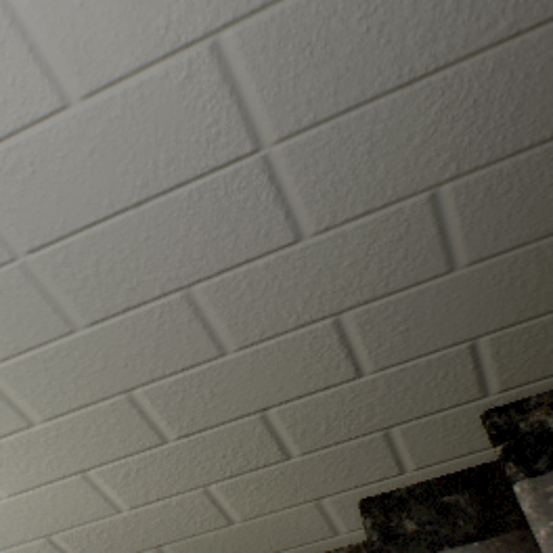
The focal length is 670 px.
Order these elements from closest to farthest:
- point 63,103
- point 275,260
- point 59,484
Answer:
point 63,103
point 275,260
point 59,484

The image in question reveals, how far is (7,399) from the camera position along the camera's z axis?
45.7 inches

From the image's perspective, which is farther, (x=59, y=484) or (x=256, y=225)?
(x=59, y=484)

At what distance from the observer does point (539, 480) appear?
47.3 inches

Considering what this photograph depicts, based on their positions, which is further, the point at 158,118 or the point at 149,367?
the point at 149,367

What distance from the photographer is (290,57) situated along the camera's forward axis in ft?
2.88

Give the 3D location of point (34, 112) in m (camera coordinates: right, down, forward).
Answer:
(-0.32, -0.21, 0.86)

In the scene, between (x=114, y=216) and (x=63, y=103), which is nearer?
(x=63, y=103)

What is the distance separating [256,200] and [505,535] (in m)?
0.85

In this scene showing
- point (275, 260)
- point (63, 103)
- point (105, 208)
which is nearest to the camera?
point (63, 103)

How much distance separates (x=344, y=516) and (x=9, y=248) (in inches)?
38.6

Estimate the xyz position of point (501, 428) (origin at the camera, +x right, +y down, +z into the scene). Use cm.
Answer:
(42, 30, 130)

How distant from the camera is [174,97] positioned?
88 cm

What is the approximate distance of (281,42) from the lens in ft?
2.84

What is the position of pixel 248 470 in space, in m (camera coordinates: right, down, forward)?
(-0.07, 0.41, 1.37)

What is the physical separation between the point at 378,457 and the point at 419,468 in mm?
107

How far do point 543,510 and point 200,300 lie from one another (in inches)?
26.9

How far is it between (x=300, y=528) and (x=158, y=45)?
3.71 ft

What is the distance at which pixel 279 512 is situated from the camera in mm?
1480

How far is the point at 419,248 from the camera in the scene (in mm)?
1085

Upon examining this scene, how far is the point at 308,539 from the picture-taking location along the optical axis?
156 cm

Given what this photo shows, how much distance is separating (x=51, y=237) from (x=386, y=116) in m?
0.50

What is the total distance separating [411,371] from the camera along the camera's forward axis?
4.11ft
